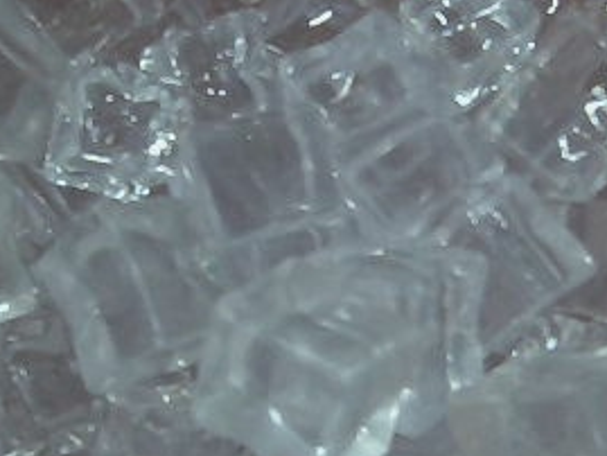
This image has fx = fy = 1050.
Operator: Farther one, pixel (55, 66) or pixel (581, 416)? Format: JSON
Robot: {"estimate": "pixel (55, 66)"}
Operator: What's the depth of pixel (526, 39) in this frame, in m? Format: JSON
Robot: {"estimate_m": 0.198}
Operator: Which sits further from the lens, pixel (319, 389) or pixel (583, 204)? Format: JSON
Robot: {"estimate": "pixel (583, 204)"}
Operator: how far is it pixel (280, 39) to pixel (583, 204)
Answer in m. Format: JSON
Robot: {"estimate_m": 0.064}
Operator: what depth is pixel (82, 48) at
Answer in m. Format: JSON
Robot: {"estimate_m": 0.192}
Operator: Checking: how far is pixel (280, 39) from my camera right now, in m? Format: JSON
Robot: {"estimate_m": 0.202}
